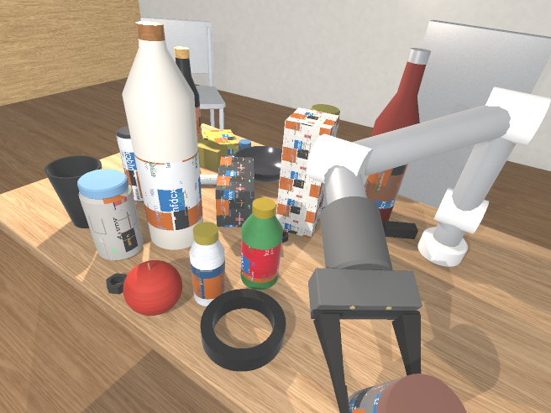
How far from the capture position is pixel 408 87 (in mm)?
511

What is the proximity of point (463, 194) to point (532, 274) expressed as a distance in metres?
0.222

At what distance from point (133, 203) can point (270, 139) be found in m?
2.439

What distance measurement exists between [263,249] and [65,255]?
0.314m

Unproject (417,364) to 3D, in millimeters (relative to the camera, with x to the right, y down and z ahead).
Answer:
(120, 134, 267)

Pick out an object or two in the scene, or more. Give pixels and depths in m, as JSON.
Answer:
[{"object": "block", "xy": [211, 154], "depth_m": 0.743}, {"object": "nut", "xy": [115, 280], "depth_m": 0.462}, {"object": "bottle", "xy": [261, 246], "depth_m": 0.427}]

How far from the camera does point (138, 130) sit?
42.6cm

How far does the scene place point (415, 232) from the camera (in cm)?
59.3

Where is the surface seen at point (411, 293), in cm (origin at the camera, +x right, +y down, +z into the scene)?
(12.5, 8.0, 29.1)

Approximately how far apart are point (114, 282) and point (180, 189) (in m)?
0.160

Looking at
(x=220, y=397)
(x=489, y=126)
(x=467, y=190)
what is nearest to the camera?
(x=220, y=397)

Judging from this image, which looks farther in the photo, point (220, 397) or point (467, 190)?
point (467, 190)

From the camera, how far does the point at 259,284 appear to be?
0.469 m

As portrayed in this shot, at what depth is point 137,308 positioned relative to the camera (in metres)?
0.394

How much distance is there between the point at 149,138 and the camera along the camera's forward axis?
0.427 m

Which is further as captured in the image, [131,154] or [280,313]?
[131,154]

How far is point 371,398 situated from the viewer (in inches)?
8.61

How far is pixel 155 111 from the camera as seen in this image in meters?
0.408
